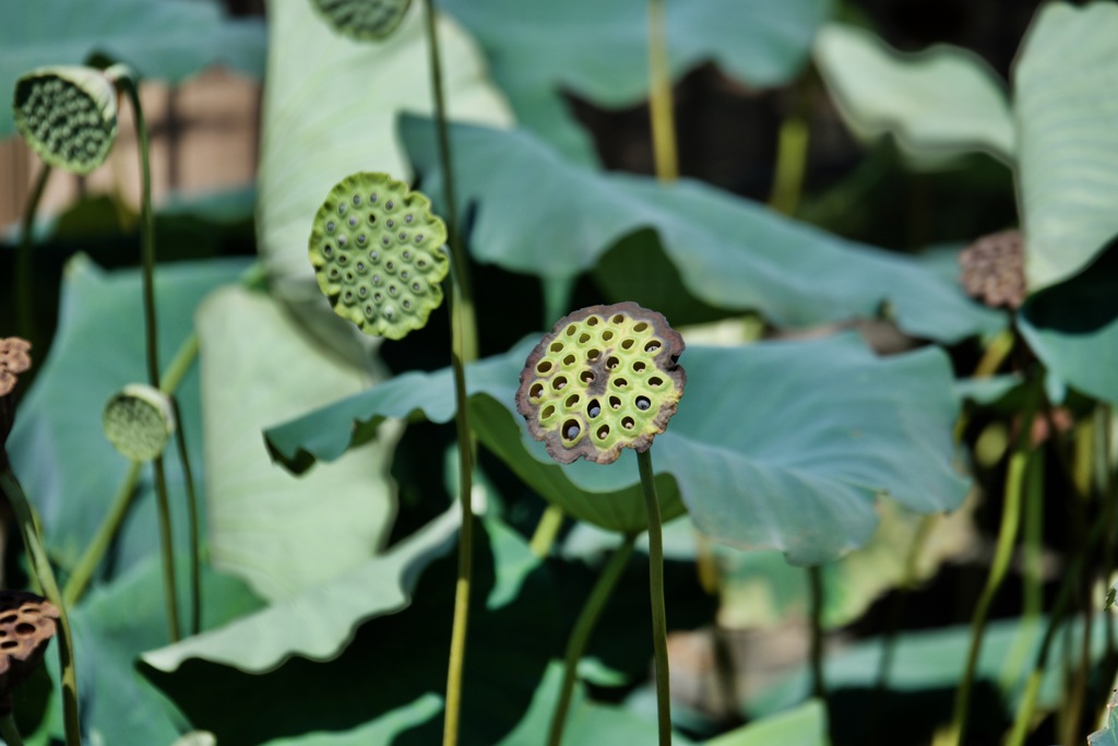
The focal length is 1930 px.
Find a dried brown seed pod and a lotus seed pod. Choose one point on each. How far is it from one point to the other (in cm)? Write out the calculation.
Dried brown seed pod: at (602, 382), depth ≈ 99.0 cm
Lotus seed pod: at (379, 253), depth ≈ 107.6 cm
Offset across the image ≈ 14.1 cm
Depth offset = 107.6 - 99.0 = 8.6 cm
Distance = sqrt(offset across the image^2 + depth offset^2) = sqrt(14.1^2 + 8.6^2) = 16.5 cm
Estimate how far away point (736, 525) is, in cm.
115.8
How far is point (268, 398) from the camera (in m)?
1.549
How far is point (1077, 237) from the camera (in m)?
1.463
